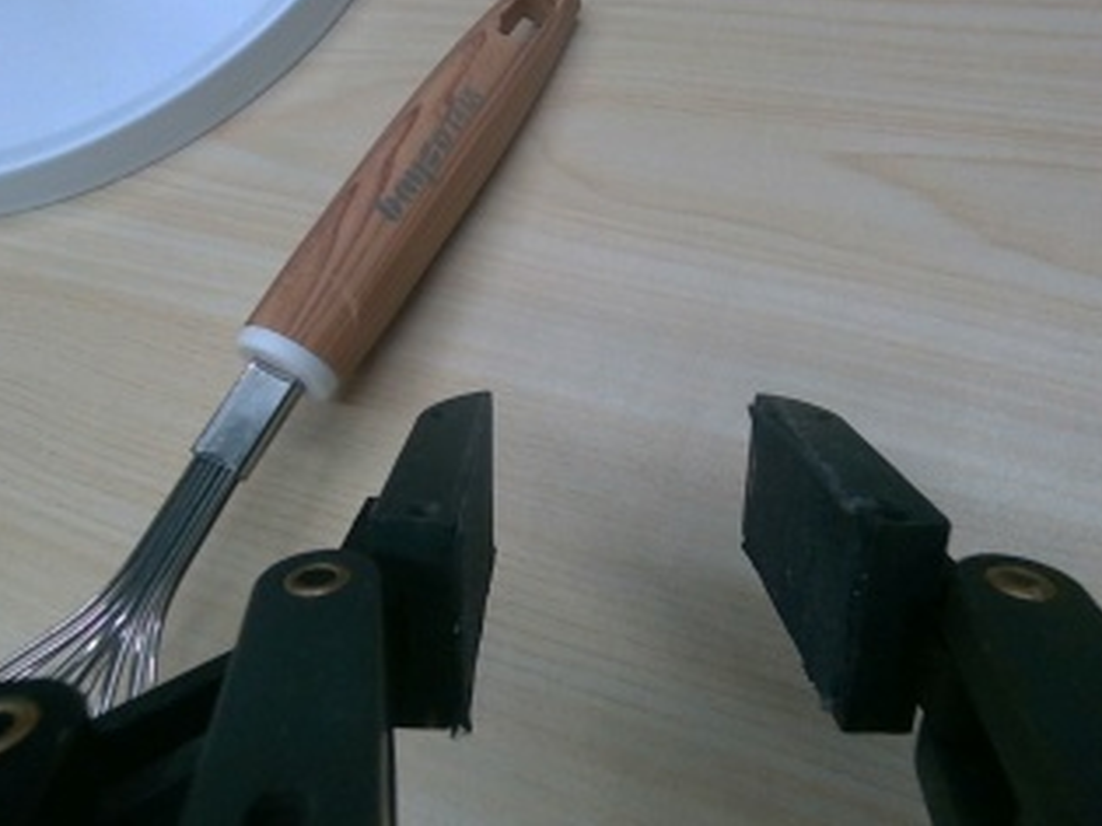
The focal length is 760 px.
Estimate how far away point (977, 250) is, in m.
0.15
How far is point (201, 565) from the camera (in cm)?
14.6
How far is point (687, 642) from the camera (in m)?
0.12
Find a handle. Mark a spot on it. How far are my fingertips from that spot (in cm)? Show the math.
Where the fingertips would meet: pixel (615, 449), depth ~ 11.2 cm
Handle: pixel (351, 271), depth ~ 14.3 cm
Forward = object depth - fingertip depth = 14.3 - 11.2 = 3.1 cm
Right of the fingertips ~ -4.7 cm
Down from the fingertips ~ -3.2 cm
Distance = sqrt(forward**2 + right**2 + down**2) = sqrt(3.1**2 + (-4.7)**2 + (-3.2)**2) = 6.5 cm
